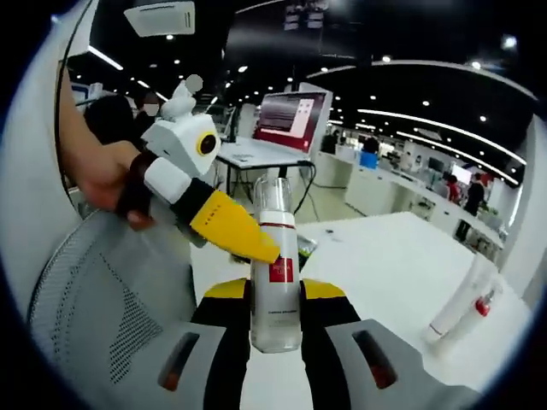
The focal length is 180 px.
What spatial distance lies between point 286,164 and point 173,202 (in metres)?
0.423

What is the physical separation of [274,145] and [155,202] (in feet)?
1.882

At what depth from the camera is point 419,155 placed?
160.78 inches

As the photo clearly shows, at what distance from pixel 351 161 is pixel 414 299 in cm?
313.1

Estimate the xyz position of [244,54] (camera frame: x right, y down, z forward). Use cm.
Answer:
(-12.5, -59.3, 54.0)

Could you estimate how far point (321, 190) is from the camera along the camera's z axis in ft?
11.668

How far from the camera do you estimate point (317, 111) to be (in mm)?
512

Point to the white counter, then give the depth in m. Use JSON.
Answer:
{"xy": [402, 256], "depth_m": 0.432}

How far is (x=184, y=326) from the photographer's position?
0.051 m

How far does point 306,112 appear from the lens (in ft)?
1.787

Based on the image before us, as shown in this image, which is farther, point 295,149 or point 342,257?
point 295,149

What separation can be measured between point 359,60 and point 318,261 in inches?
22.34

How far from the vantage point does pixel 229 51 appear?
561 millimetres

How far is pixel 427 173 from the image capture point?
3813mm

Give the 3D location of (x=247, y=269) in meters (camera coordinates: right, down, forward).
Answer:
(-0.053, 0.130, 0.327)

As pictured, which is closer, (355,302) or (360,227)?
(355,302)

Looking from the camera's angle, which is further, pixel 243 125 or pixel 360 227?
pixel 243 125

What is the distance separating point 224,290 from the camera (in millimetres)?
88
